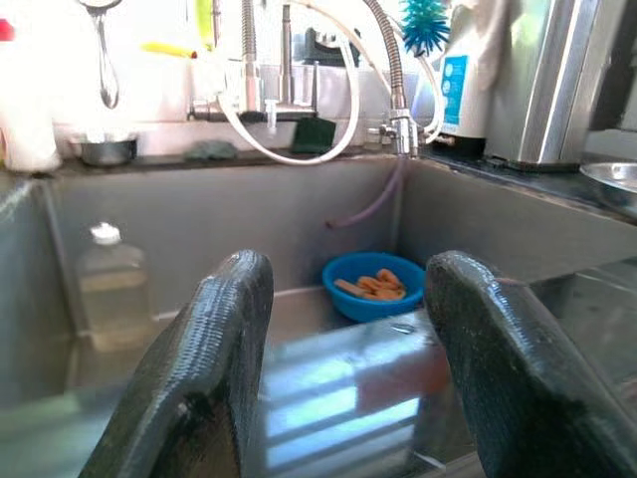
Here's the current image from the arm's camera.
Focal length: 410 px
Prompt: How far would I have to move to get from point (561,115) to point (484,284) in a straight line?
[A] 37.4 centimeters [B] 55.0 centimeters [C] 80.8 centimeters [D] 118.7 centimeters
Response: [B] 55.0 centimeters

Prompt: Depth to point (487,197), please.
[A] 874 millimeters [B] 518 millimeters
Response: [B] 518 millimeters

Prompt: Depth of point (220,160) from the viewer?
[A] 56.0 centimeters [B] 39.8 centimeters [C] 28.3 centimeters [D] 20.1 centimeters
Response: [A] 56.0 centimeters

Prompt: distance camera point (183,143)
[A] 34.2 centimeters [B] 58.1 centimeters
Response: [B] 58.1 centimeters

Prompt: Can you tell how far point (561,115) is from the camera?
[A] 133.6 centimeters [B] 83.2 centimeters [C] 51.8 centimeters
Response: [C] 51.8 centimeters

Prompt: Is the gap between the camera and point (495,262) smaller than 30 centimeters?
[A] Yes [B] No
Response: [B] No

